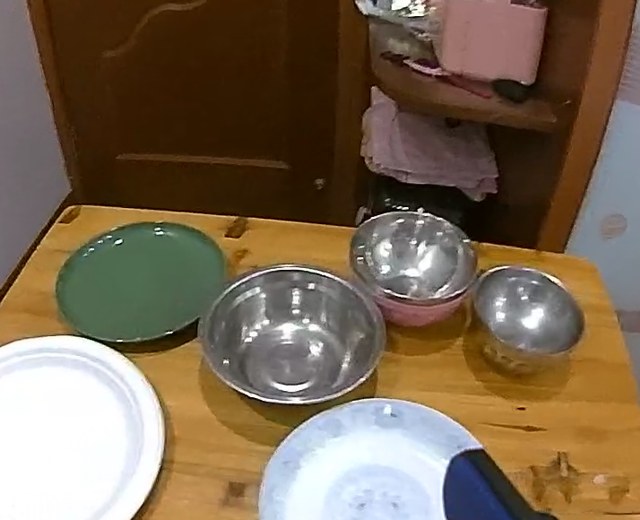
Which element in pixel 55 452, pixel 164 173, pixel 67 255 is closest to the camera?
pixel 55 452

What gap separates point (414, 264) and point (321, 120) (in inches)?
41.41

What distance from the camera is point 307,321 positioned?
50.0 cm

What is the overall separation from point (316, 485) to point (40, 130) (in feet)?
4.784

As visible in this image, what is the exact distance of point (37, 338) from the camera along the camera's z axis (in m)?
0.458

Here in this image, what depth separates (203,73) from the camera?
1.428 meters

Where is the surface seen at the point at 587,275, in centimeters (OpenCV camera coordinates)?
(32.2, 1.4, 60.0)

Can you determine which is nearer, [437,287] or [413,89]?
[437,287]

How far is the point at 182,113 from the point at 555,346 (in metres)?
1.316

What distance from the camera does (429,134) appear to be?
118.2 cm

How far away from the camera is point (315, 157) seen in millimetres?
1590

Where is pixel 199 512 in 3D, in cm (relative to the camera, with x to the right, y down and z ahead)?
(-8.4, 18.7, 36.8)

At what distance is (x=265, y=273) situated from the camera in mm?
497

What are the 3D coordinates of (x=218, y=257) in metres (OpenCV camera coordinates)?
(-0.103, -0.002, 0.553)

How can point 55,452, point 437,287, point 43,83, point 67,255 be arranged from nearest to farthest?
point 55,452
point 437,287
point 67,255
point 43,83

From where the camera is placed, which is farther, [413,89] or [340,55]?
[340,55]

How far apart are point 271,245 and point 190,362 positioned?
18.1cm

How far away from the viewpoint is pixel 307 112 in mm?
1495

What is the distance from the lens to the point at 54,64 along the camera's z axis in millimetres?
1409

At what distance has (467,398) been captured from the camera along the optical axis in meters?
0.464

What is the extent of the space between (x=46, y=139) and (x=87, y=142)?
5.52 inches

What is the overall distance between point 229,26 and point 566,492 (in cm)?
130.6

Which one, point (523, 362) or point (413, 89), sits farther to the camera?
point (413, 89)
